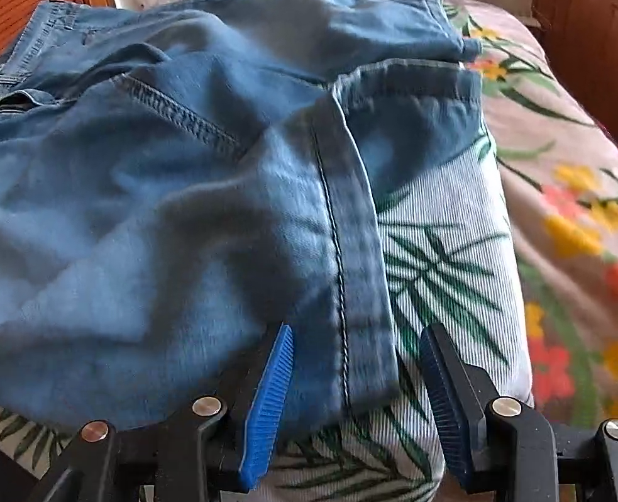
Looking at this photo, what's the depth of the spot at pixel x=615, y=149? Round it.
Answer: 54 centimetres
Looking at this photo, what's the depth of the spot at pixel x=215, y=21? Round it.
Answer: 32 centimetres
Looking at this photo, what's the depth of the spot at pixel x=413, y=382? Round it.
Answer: 11 centimetres
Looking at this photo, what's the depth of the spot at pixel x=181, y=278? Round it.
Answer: 14 centimetres
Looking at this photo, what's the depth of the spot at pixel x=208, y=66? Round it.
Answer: 21 centimetres
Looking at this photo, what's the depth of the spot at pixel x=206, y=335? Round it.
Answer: 12 centimetres
